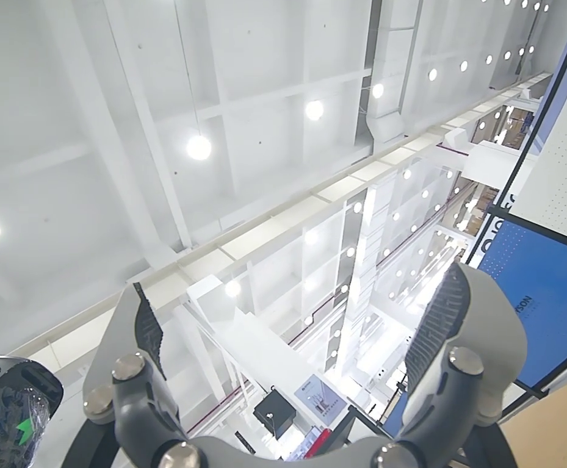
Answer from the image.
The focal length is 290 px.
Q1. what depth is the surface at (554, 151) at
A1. 5.4 feet

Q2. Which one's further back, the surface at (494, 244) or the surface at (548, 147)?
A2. the surface at (494, 244)

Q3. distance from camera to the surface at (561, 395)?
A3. 1.1 feet

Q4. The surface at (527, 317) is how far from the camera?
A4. 7.0 feet

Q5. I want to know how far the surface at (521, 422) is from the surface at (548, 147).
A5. 6.4 feet

